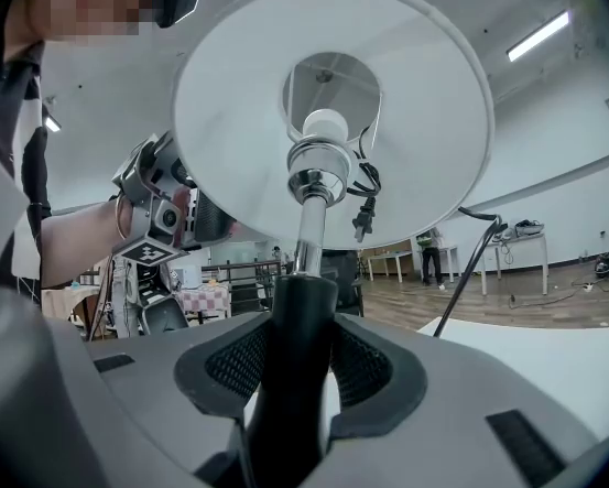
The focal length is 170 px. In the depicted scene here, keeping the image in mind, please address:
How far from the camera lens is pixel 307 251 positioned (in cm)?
9.5

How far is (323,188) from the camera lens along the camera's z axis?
102 mm

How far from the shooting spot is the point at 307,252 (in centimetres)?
9.5

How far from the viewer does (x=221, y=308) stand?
152.0 cm
